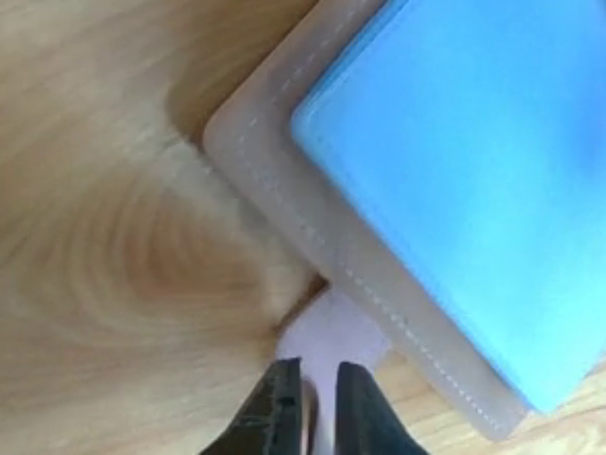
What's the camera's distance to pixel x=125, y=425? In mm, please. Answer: 155mm
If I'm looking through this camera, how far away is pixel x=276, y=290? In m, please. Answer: 0.158m
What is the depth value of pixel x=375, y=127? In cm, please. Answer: 13.8cm
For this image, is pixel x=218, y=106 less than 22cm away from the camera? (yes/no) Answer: yes
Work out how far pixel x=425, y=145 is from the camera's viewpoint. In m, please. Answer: 0.144m
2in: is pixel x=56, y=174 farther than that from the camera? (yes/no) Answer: yes
